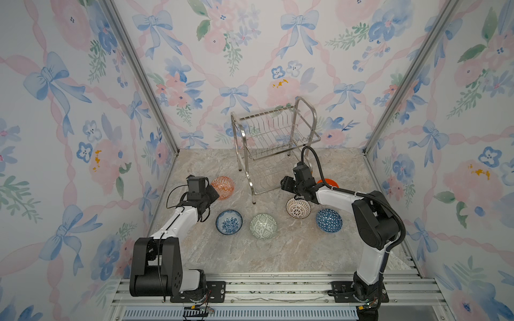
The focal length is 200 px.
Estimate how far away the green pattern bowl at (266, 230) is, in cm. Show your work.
Opposite edges: (256, 239), (275, 220)
True size ≈ 11.5 cm
Apparent size = √((275 - 256)² + (239 - 220)²) = 27 px
Depth = focal length · true size / apparent size = 200 · 11.5 / 27 = 85.2 cm
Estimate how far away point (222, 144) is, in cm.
123.0
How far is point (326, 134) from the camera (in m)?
1.18
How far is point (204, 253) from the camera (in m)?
0.85
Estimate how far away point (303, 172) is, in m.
0.77
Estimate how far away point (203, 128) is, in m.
1.13
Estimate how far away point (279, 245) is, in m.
0.87
